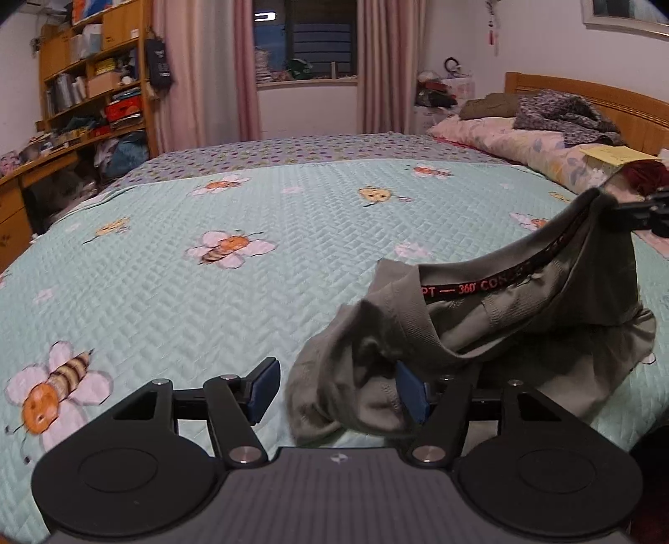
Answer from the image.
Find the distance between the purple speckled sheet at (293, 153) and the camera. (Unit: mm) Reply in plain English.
Maybe 1100 mm.

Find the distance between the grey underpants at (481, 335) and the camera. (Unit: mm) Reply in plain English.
Maybe 162 mm.

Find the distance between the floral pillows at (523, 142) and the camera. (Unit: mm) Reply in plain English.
Maybe 968 mm.

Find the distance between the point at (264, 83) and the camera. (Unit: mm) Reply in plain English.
Maybe 2066 mm.

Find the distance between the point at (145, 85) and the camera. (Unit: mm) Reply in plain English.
Maybe 1489 mm.

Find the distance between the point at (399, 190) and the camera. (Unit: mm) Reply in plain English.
Maybe 663 mm.

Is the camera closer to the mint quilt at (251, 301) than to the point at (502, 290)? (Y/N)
N

